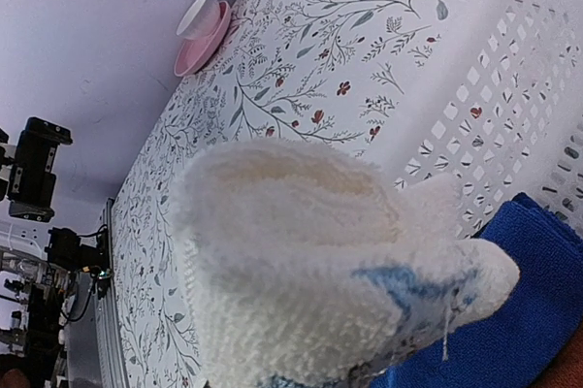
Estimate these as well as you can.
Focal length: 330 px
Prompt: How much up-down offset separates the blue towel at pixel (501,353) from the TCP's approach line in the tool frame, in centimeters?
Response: down 2.7 centimetres

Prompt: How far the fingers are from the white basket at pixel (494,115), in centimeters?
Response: 14.1 centimetres

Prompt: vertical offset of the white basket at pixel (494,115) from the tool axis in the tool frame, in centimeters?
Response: up 5.6 centimetres

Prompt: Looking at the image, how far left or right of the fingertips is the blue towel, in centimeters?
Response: right 9.4 centimetres

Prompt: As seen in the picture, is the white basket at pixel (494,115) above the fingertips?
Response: yes

